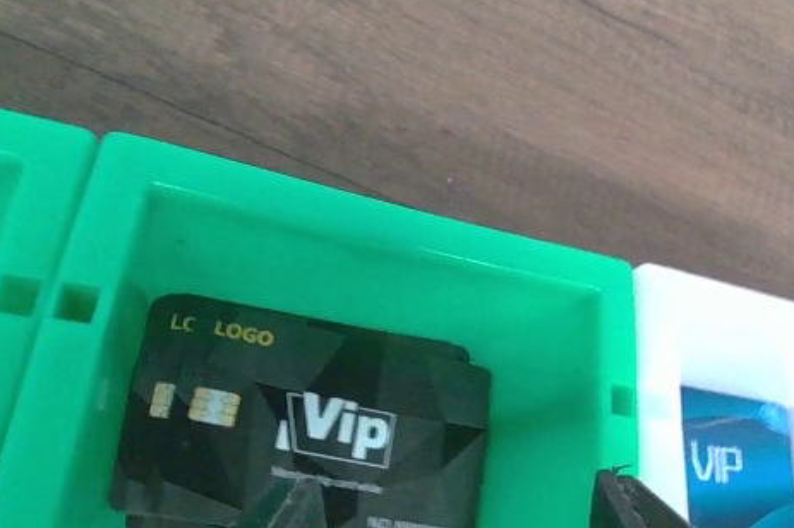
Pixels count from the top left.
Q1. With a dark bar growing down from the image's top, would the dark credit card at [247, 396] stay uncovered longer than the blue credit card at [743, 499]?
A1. no

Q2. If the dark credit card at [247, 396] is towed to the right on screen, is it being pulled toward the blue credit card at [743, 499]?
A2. yes

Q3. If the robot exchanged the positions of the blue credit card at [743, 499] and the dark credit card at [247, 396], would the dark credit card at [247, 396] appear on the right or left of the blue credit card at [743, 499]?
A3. right

